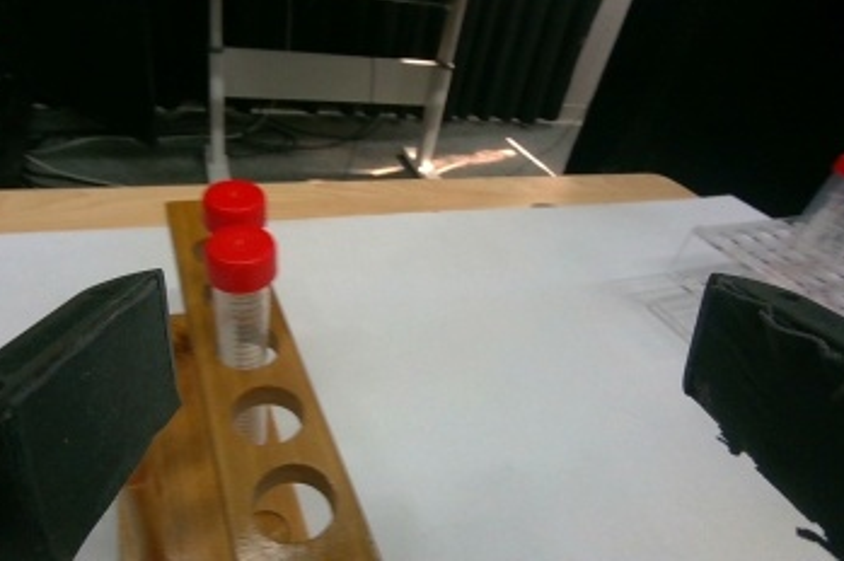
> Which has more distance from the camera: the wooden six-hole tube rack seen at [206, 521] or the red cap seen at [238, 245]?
The more distant is the wooden six-hole tube rack.
